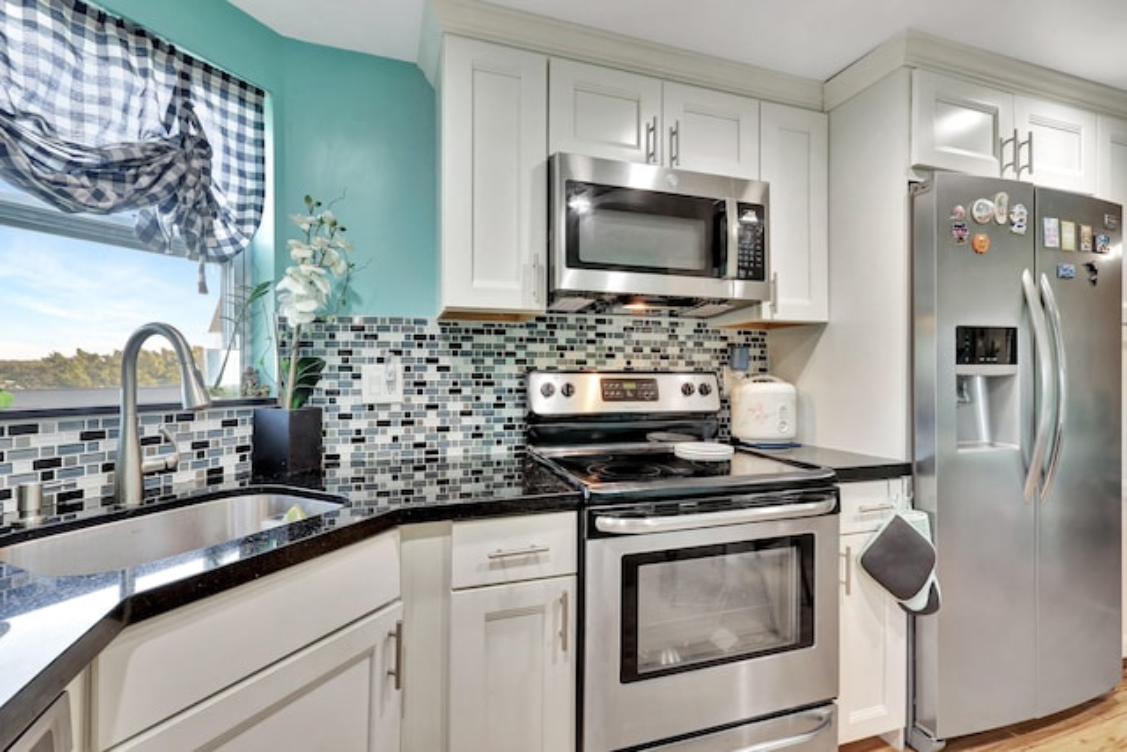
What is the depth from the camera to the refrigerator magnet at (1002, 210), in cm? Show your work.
Opposite edges: (1001, 191), (1001, 224)
Real size across the view ≈ 10.5 cm
Apparent size = 224 − 191 = 33 px
Focal length ≈ 540 px
Distance from the camera = focal length × real size ÷ apparent size = 540 × 10.5 ÷ 33 = 171.8 cm
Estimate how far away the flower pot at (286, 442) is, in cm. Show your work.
Opposite edges: (286, 409), (286, 484)
Real size across the view ≈ 21.9 cm
Apparent size = 484 − 409 = 75 px
Distance from the camera = focal length × real size ÷ apparent size = 540 × 21.9 ÷ 75 = 157.7 cm
